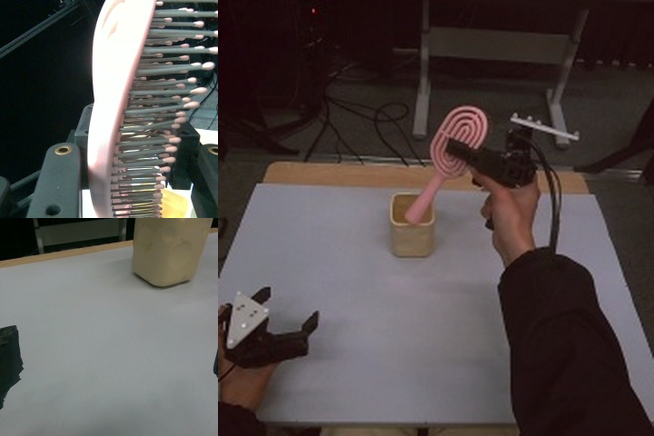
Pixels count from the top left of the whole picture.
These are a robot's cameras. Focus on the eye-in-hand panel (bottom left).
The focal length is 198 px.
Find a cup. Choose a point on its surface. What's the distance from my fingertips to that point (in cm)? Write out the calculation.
Where the fingertips would meet: at (115, 340), depth ≈ 11.4 cm
Cup: at (171, 249), depth ≈ 25.4 cm
Ahead = object depth − fingertip depth = 25.4 − 11.4 = 14.0 cm
Right of the fingertips ≈ 8.4 cm
Down from the fingertips ≈ -10.9 cm
Total distance = √(ahead² + right² + down²) = √(14.0² + 8.4² + (-10.9)²) = 19.6 cm
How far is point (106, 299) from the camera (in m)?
0.278
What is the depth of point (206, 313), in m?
0.248
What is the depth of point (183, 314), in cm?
24.8
